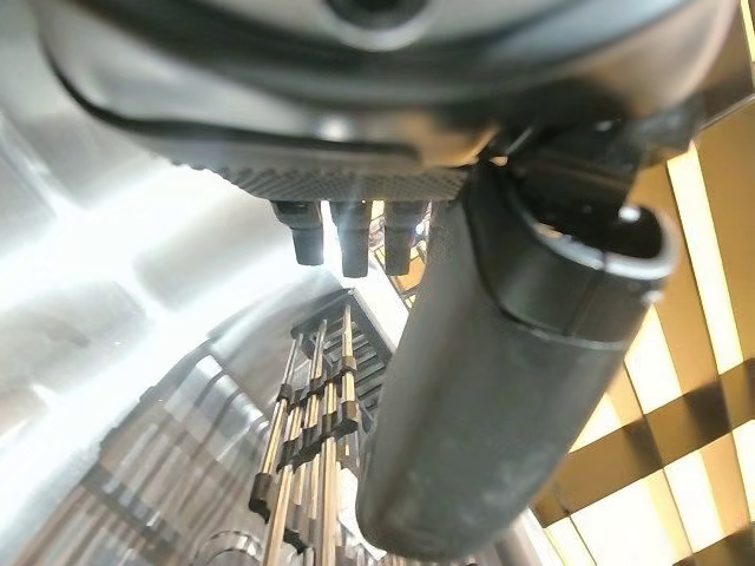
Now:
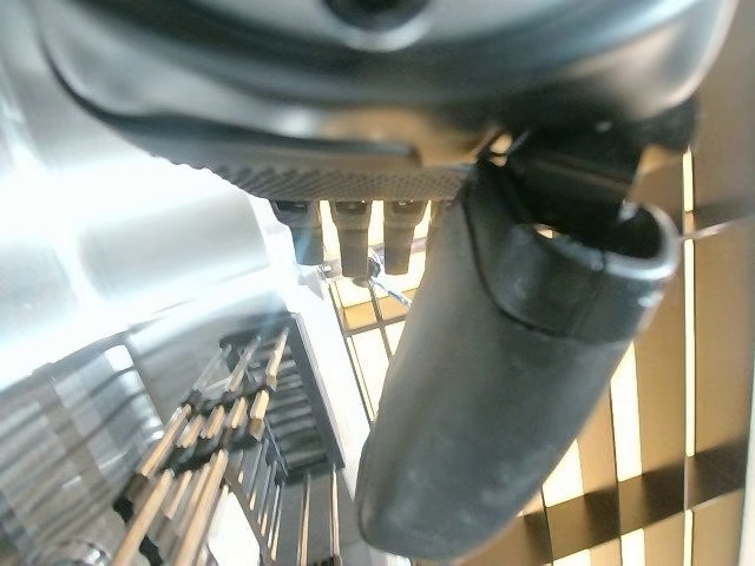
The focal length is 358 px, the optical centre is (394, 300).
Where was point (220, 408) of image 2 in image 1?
[312, 397]
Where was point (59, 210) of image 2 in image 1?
[111, 246]
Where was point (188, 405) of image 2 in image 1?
[283, 399]
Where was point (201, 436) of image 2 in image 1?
[304, 427]
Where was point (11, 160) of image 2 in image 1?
[51, 211]
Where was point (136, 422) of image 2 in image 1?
[241, 419]
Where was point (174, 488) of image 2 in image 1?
[296, 479]
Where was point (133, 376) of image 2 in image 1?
[226, 379]
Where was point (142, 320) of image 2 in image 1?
[217, 326]
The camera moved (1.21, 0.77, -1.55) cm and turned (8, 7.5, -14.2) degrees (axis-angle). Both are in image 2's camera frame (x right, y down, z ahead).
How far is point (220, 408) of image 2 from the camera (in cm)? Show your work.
Same point in image 1: (312, 397)
Lens distortion: small
Corrected for the turn = (312, 397) rotated by (-8, -7.5, 14.2) degrees = (226, 427)
Shift in y = 427 − 408 = 19 px
Pixels from centre = 427 − 300 = 127 px
Depth = (focal length × move down − pixels from centre × move ahead) ÷ shift = (358 × 0.77 − 127 × (-1.55)) ÷ 19 = (275.66 − (-196.85)) ÷ 19 = 472.51 ÷ 19 = 24.9 cm
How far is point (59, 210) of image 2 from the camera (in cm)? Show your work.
Same point in image 1: (111, 246)
Lens distortion: small
Corrected for the turn = (111, 246) rotated by (-8, -7.5, 14.2) degrees = (54, 213)
Shift in x = 54 − 59 = -5 px, too small to triangulate
Depth ≈ 39.0 cm
